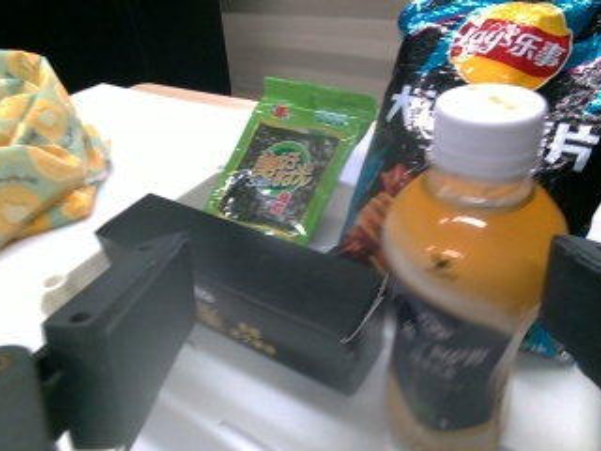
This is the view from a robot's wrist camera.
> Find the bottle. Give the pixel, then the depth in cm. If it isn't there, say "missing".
(466, 282), 12 cm
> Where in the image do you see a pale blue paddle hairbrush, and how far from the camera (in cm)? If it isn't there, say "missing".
missing
